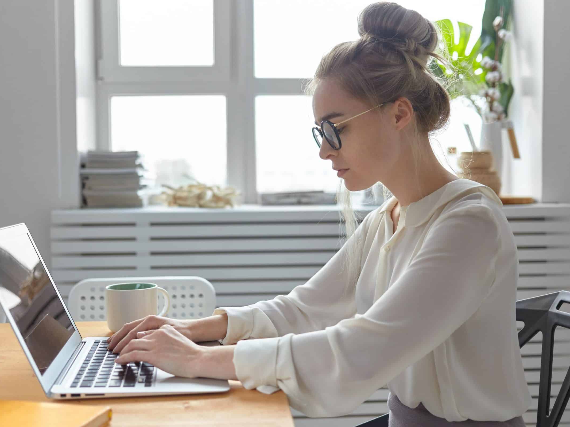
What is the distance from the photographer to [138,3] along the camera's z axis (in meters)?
2.36

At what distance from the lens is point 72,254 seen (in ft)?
6.65

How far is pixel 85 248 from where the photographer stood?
2.00 m

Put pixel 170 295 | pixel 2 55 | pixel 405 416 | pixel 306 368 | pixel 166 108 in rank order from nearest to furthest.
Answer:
pixel 306 368 < pixel 405 416 < pixel 170 295 < pixel 2 55 < pixel 166 108

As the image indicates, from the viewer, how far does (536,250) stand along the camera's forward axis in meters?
2.09

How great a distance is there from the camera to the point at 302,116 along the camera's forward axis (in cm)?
242

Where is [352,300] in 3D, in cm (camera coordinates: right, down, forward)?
(14, 18, 119)

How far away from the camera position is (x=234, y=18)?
2.39 metres

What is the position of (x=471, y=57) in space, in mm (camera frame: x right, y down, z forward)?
(737, -619, 2295)

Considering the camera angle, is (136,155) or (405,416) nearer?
(405,416)

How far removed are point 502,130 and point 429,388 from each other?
5.44 ft

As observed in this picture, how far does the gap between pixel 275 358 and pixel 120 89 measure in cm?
184

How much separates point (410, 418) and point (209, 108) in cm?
171

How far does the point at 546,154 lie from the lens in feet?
7.06

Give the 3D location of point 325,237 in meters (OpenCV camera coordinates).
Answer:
(0.15, 0.09, 2.08)

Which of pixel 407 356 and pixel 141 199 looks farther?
pixel 141 199

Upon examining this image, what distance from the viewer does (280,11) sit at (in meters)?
2.40

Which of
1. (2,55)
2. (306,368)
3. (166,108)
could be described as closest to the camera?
(306,368)

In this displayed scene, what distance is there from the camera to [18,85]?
204cm

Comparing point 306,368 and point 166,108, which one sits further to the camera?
point 166,108

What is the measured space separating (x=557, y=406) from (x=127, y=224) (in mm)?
1482

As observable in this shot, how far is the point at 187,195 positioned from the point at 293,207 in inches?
15.7

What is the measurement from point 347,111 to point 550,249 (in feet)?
4.53
